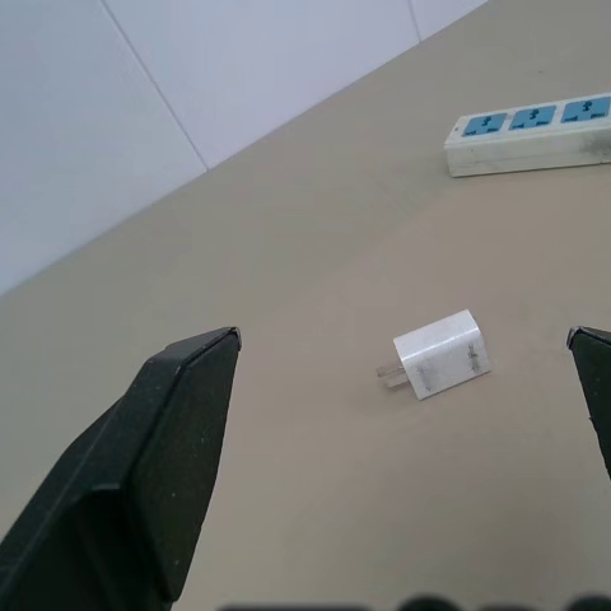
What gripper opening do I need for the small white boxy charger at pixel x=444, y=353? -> 3.5 centimeters.
